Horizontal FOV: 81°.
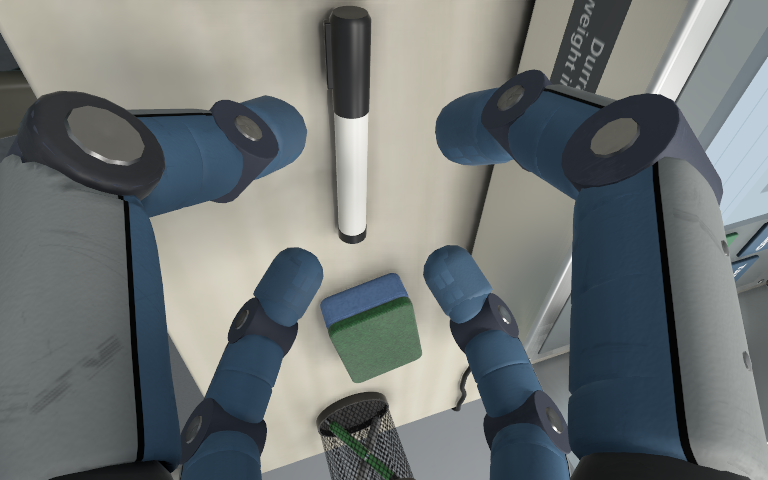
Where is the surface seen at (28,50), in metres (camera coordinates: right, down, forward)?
(-0.134, -0.071, 0.169)

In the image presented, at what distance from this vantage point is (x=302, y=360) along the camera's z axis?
392 mm

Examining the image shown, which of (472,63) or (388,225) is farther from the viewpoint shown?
(388,225)

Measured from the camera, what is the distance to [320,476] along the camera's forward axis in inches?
82.81

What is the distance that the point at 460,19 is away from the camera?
8.62 inches

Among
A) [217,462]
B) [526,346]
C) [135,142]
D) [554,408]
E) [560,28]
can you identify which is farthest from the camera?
[526,346]

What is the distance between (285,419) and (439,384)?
0.602ft

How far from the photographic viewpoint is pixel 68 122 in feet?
0.199

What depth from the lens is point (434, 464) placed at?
216.2cm

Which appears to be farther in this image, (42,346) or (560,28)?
(560,28)

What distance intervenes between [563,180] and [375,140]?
0.602 feet

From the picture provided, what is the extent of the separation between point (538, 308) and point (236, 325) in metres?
0.195

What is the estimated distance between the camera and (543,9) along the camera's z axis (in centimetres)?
21.2

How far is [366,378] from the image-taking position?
15.20 inches

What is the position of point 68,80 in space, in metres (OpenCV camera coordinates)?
(-0.127, -0.064, 0.180)

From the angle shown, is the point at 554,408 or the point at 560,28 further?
the point at 560,28

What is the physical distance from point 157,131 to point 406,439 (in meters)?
2.393

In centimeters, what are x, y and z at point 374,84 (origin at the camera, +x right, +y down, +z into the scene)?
(-0.5, -7.9, 22.8)

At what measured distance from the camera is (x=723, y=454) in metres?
0.041

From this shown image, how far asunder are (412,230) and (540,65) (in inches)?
5.41

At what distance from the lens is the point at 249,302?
147 mm

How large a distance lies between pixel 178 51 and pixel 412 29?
10.5 cm

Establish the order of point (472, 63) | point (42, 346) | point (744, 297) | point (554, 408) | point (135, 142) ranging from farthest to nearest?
point (744, 297), point (472, 63), point (554, 408), point (135, 142), point (42, 346)
